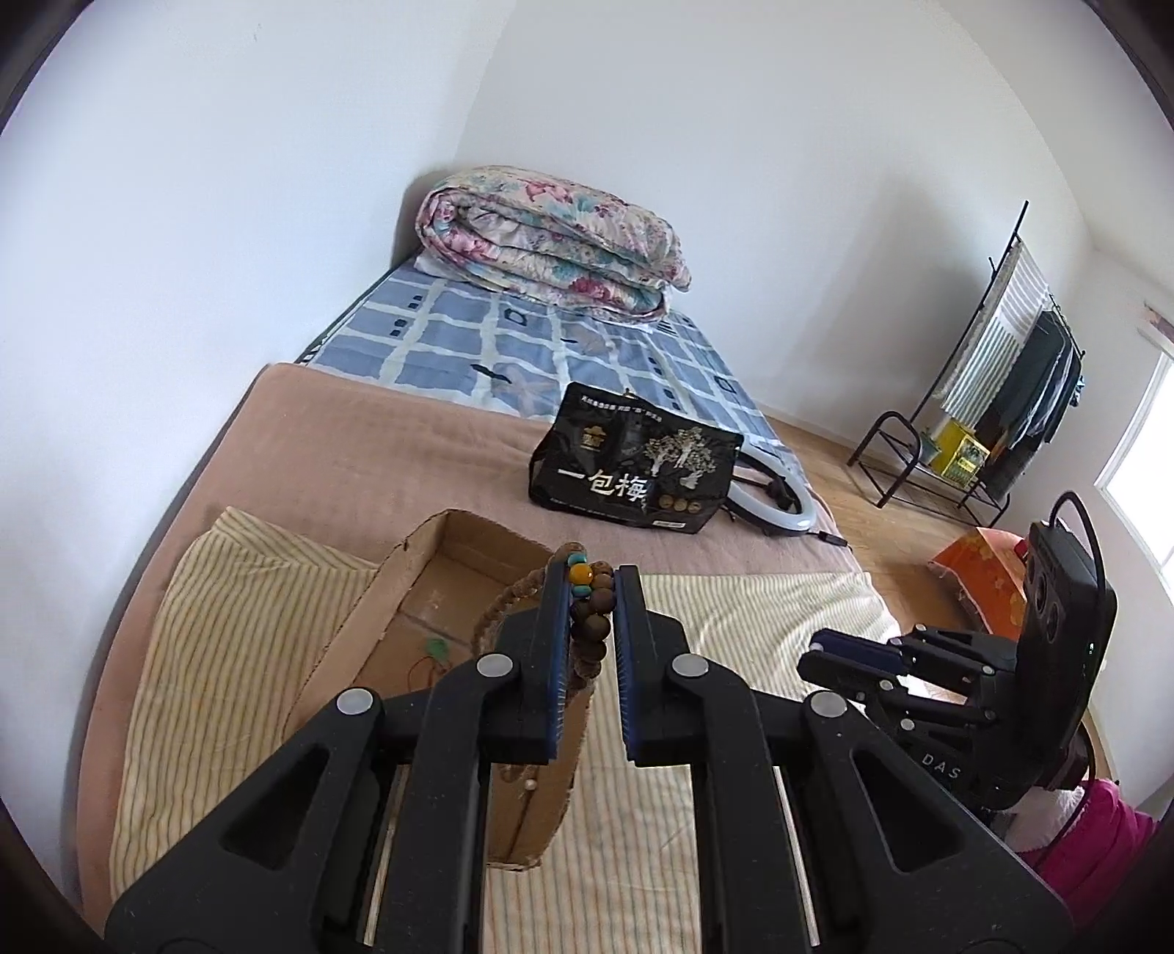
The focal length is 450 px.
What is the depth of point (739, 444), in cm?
53.7
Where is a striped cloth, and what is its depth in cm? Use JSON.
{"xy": [254, 604], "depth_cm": 28.0}
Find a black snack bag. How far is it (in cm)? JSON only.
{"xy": [617, 459], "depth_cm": 51.0}
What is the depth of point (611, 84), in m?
1.128
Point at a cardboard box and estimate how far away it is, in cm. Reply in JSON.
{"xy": [425, 601], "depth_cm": 35.7}
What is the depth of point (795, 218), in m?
1.483
